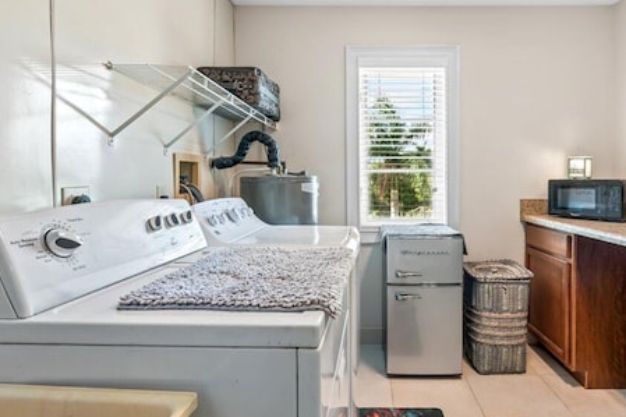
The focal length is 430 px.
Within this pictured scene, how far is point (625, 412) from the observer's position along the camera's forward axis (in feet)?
6.47

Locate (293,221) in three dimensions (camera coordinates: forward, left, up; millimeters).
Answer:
(2355, 94, -65)

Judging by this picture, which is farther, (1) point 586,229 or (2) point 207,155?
(2) point 207,155

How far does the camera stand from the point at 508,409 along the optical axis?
206cm

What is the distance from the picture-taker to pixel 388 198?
118 inches

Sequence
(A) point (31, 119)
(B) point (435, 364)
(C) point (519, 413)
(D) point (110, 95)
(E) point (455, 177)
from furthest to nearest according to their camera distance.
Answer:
(E) point (455, 177)
(B) point (435, 364)
(C) point (519, 413)
(D) point (110, 95)
(A) point (31, 119)

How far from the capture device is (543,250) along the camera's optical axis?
2.58 m

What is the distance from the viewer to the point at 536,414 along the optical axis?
2001 millimetres

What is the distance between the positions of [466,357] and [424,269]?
2.41 feet

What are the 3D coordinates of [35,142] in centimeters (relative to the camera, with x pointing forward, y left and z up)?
(123, 73, 18)

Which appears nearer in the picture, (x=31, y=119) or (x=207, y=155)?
(x=31, y=119)

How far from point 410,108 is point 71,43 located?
211 cm

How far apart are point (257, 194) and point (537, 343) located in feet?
6.96

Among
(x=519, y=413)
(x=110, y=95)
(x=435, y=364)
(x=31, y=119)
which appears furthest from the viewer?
(x=435, y=364)

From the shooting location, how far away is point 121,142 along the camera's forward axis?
1.62 meters

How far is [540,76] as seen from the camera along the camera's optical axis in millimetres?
2779

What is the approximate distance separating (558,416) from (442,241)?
101cm

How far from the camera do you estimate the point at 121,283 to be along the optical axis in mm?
1025

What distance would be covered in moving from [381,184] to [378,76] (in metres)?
0.76

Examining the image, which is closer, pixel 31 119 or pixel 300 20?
pixel 31 119

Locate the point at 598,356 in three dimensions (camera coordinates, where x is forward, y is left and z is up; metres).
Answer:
(2.19, -1.56, -0.81)

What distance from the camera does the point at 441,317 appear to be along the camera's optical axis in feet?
7.88

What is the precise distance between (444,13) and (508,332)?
2125mm
